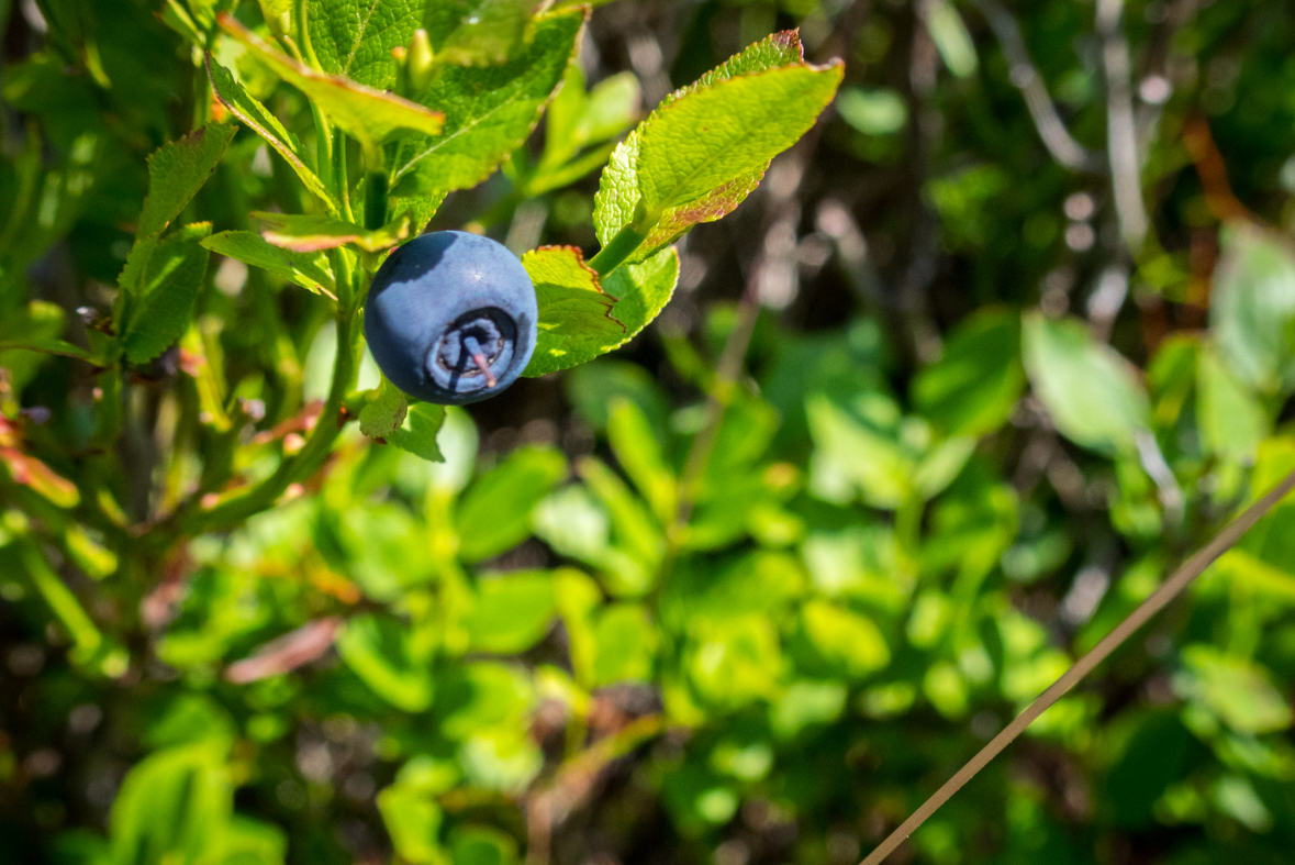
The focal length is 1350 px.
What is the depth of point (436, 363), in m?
0.070
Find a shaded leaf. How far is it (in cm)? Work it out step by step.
Position in the image: (486, 111)
Opposite edges: (398, 195), (583, 17)
Span in pixels = √((583 - 398)² + (195 - 17)²) = 257 px
Physical span ≈ 1.3 cm
Distance = focal length × physical span / span in pixels = 1350 × 1.3 / 257 = 6.8 cm
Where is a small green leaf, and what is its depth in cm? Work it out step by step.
Position in the image: (711, 144)
Opposite edges: (600, 234), (838, 61)
Span in pixels = √((838 - 600)² + (234 - 61)²) = 294 px
Physical span ≈ 1.5 cm
Distance = focal length × physical span / span in pixels = 1350 × 1.5 / 294 = 6.9 cm
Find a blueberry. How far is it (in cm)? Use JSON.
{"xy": [450, 318], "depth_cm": 6.8}
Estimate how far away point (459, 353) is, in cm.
7.1
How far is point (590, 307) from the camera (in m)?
0.073
